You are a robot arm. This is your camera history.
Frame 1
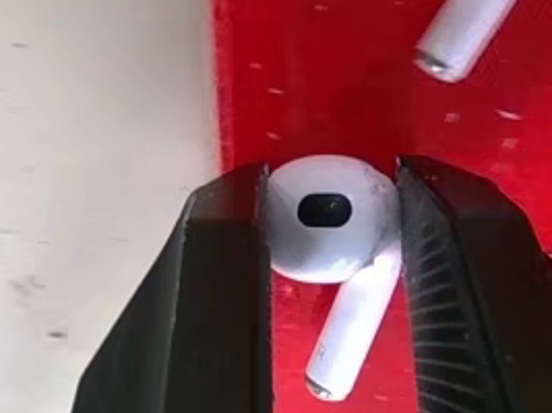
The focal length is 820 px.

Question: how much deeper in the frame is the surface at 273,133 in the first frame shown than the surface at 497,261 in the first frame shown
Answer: around 3.9 centimetres

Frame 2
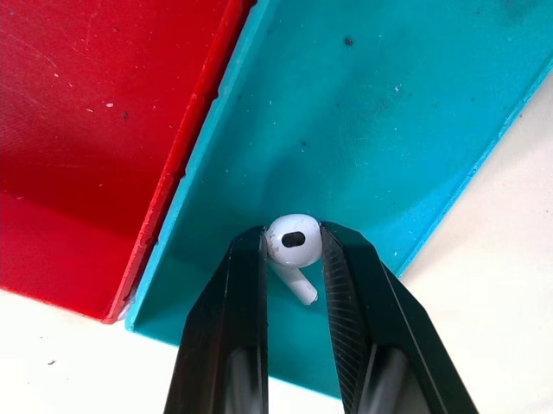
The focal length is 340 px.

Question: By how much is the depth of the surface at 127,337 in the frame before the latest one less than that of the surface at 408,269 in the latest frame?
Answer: 5.2 centimetres

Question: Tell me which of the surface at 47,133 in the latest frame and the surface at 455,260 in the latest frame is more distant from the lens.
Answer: the surface at 455,260 in the latest frame

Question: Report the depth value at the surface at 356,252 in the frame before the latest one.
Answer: around 9.7 centimetres

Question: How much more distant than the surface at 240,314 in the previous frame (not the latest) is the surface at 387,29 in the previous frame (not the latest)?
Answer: around 3.5 centimetres

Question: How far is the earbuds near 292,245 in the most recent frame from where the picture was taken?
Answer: around 9.3 centimetres

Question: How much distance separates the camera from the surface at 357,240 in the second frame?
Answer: around 8.2 centimetres

